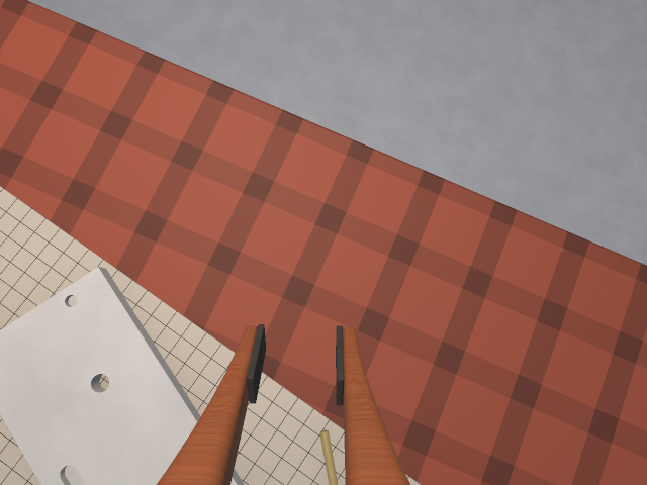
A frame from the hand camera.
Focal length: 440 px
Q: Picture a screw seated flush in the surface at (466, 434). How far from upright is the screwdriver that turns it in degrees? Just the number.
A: 0
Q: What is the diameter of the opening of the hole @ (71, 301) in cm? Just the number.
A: 0.8
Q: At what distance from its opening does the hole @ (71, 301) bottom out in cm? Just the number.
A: 0.4
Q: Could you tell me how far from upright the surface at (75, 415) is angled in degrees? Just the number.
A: 90
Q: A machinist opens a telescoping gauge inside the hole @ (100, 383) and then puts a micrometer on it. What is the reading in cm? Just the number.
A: 1.1
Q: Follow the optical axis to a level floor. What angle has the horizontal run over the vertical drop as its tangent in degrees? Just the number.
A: 9
